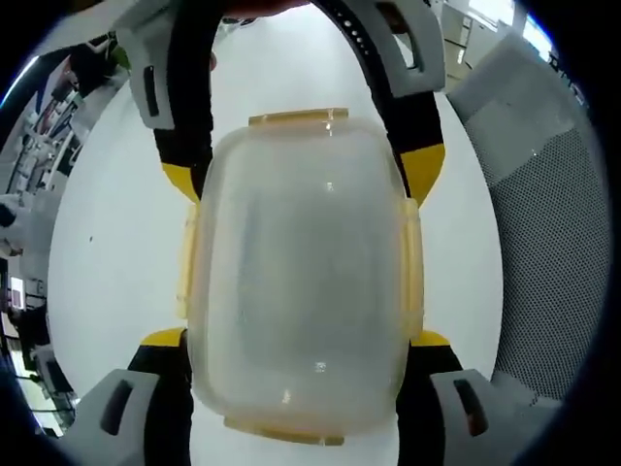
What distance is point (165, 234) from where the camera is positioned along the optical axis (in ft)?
0.638

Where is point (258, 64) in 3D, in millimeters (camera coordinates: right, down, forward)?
(-80, -297, 261)

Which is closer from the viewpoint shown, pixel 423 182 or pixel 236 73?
pixel 423 182

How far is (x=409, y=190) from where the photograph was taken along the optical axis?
91 millimetres

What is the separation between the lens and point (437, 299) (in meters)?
0.136

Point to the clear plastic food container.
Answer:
(301, 282)

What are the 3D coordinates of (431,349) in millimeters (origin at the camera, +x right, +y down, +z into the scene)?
(59, 53, 70)

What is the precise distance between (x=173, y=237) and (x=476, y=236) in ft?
1.009

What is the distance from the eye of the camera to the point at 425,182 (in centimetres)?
8.4

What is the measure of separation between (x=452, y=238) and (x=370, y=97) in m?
0.185

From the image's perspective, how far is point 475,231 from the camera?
0.467 ft

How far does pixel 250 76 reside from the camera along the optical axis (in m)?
0.251

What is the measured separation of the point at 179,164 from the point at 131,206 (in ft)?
0.737

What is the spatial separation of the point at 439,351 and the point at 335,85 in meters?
0.287

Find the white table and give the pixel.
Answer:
(108,244)

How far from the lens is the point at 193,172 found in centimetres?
10.1

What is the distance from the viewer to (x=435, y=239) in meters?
0.149

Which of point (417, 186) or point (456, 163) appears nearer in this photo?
point (417, 186)

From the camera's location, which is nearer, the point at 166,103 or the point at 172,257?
the point at 166,103
